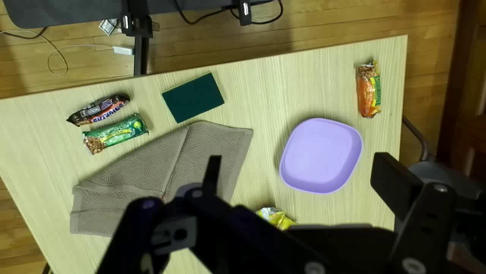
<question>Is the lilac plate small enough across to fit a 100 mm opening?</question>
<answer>Nope.</answer>
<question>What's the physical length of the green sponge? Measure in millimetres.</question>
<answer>~108 mm.</answer>
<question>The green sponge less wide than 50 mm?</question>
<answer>Nope.</answer>
